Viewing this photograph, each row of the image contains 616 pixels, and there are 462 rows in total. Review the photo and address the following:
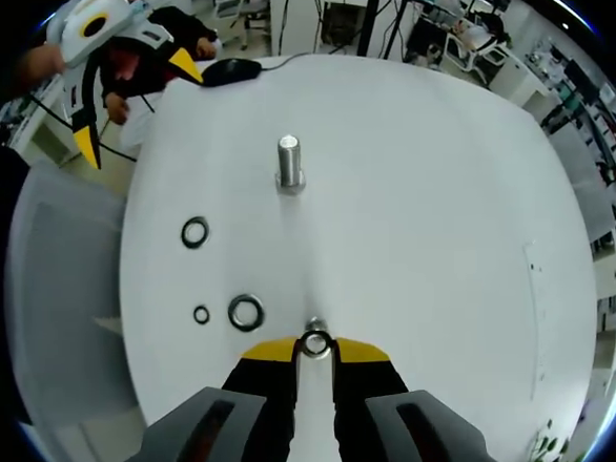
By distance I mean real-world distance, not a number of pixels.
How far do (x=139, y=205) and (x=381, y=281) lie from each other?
0.990 feet

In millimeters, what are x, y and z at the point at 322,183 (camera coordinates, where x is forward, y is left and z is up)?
(241, -16, 53)

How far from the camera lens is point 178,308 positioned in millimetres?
189

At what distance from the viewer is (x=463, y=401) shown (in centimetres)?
15.6

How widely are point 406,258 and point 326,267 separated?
0.280 ft

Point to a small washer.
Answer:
(316, 343)

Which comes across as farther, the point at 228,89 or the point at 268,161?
the point at 228,89

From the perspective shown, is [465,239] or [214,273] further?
[465,239]

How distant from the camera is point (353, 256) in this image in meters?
0.214

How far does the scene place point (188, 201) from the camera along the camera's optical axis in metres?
0.229

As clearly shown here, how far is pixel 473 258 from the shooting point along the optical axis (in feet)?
0.716

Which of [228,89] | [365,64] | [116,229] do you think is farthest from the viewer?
[365,64]

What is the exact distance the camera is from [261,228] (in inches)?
8.68

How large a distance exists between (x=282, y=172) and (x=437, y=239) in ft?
0.608

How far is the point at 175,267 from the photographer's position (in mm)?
203

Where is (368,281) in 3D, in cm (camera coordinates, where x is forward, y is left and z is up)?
(20.6, -5.8, -4.9)

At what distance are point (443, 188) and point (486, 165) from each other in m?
0.140

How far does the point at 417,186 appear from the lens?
0.248 metres
